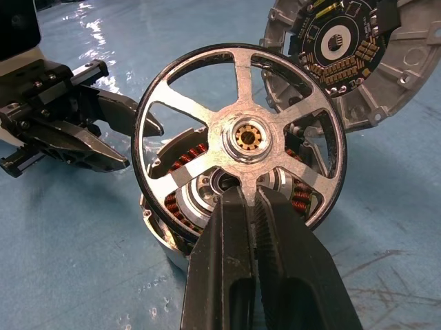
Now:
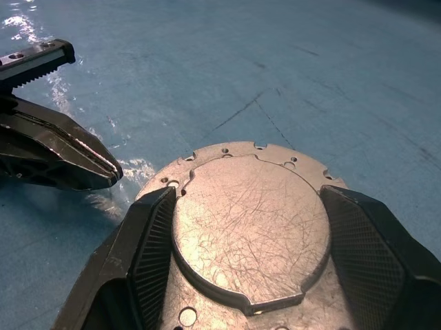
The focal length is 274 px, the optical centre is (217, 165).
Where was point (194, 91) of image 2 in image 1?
[215, 85]
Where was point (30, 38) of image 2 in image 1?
hidden
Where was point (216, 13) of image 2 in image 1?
[240, 20]
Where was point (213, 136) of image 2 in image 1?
hidden
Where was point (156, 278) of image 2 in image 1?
on the gripper
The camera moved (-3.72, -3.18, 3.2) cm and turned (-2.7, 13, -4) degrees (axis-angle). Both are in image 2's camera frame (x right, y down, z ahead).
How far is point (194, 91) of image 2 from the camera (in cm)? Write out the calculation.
In image 1: (215, 85)
Lens distortion: small
Corrected for the turn = (215, 85) rotated by (2.7, -13, 4) degrees = (158, 66)
Shift in x = 158 - 194 = -36 px
Pixels from centre = 158 - 217 = -59 px
Depth = (focal length · move right - pixels from centre · move ahead) / shift = (274 · (-3.72) - (-59) · 3.2) / (-36) = (-1019.28 - (-188.8)) / (-36) = -830.48 / (-36) = 23.1 cm
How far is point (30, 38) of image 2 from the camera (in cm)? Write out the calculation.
In image 1: hidden, so can't triangulate
Depth by eye ≈ 28.3 cm
